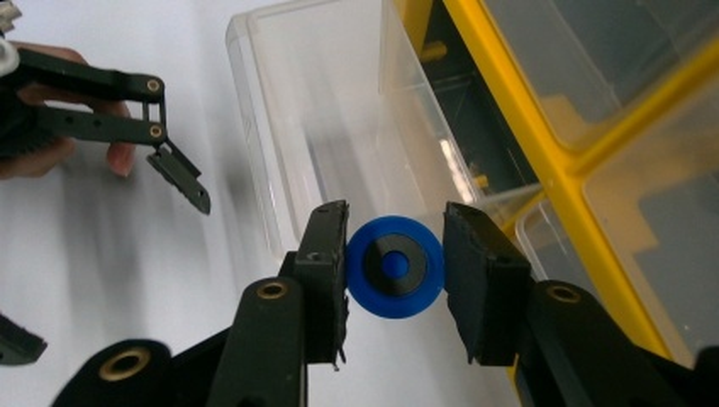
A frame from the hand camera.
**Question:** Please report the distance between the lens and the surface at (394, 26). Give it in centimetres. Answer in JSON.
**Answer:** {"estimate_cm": 18.8}

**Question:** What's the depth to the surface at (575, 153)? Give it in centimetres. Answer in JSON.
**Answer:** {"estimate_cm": 12.4}

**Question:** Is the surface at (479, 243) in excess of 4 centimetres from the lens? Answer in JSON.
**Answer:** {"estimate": true}

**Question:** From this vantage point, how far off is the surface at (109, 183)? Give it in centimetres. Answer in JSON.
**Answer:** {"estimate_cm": 24.9}

